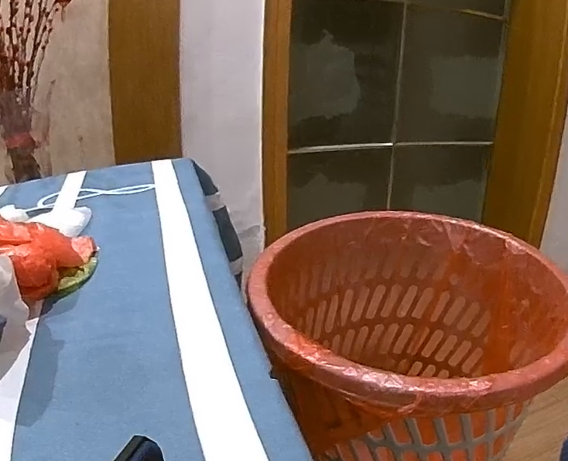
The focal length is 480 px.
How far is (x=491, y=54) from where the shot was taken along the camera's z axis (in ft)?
5.139

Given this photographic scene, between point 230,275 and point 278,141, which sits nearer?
point 230,275

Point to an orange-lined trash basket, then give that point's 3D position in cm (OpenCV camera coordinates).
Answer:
[420,356], at (16.0, 14.8, 53.3)

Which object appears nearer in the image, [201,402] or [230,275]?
[201,402]

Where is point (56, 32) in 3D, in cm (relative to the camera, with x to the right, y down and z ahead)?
(-51.7, -45.1, 92.0)

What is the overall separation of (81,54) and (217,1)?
325 mm

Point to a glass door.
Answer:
(405,32)

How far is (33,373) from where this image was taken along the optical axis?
257mm

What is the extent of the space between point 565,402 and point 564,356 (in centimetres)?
118.3

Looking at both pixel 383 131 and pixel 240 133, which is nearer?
pixel 240 133

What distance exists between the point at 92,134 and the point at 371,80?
0.891 m

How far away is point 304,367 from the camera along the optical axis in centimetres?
28.7

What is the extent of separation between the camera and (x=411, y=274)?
51.0cm

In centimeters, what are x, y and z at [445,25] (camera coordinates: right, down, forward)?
(52.1, -72.6, 148.3)

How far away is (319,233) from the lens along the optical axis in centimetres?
47.0

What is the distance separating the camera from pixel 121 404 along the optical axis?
235 mm

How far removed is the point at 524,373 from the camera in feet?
0.847

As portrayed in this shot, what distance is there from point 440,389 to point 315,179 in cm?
135.3

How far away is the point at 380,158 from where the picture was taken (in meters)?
1.617
